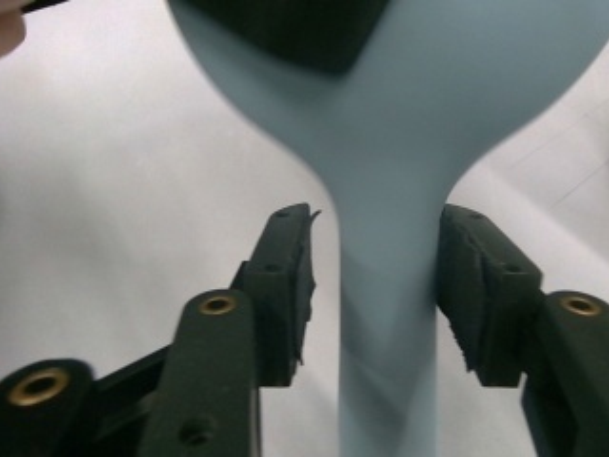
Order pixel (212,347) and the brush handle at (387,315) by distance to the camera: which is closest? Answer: Pixel (212,347)
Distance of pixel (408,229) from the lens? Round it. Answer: About 9 cm
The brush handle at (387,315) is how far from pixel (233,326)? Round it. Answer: About 4 cm
